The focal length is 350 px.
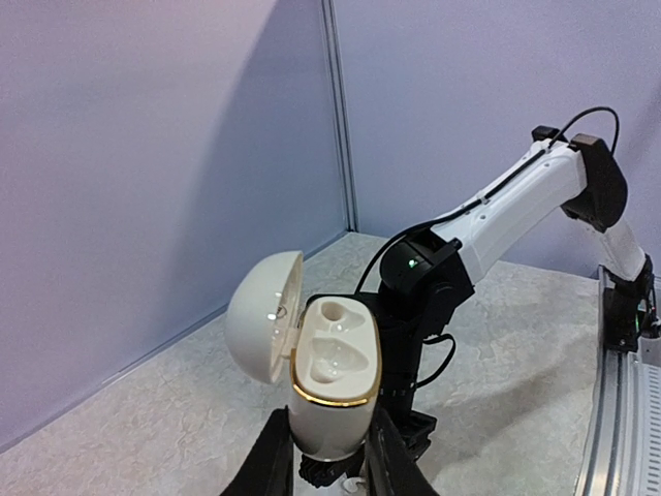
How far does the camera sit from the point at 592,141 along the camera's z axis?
0.946 feet

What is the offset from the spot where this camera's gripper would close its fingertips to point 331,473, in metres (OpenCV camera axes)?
(0.003, 0.144, 0.164)

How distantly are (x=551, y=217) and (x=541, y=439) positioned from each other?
21.79 inches

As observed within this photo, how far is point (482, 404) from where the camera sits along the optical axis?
0.428 meters

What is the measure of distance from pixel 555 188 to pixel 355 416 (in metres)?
0.332

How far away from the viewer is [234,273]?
2.585 ft

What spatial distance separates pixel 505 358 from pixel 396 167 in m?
0.605

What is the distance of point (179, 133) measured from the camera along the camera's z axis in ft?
2.020

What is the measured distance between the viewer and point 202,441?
42.4 centimetres

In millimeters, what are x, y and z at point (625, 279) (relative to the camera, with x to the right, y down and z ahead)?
(513, 62, 454)

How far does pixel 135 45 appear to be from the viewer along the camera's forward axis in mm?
500

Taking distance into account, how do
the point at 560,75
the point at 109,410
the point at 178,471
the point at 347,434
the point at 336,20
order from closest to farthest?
the point at 347,434 → the point at 178,471 → the point at 109,410 → the point at 560,75 → the point at 336,20

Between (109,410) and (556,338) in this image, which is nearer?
(109,410)

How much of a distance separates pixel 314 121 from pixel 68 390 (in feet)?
2.821

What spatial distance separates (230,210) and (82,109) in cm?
38.3

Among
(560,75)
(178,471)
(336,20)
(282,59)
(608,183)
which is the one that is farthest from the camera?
(336,20)

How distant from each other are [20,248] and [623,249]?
0.910 metres

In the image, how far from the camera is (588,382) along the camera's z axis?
1.330ft

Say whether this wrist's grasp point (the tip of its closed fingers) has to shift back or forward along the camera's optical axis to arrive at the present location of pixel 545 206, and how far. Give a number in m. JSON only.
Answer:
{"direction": "forward", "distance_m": 0.214}

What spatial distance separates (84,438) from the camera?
0.412 metres

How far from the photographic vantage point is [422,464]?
0.362 m

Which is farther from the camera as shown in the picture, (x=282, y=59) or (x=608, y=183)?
(x=282, y=59)

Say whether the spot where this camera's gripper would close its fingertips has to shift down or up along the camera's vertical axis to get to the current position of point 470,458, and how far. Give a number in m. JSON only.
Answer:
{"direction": "down", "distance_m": 0.213}

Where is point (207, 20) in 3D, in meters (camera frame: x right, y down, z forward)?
(-0.248, -0.460, 0.597)

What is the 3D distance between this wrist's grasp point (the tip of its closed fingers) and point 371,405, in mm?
24

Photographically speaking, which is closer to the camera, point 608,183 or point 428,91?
point 608,183

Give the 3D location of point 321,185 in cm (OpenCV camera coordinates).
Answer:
(-1.7, -16.3, 98.6)
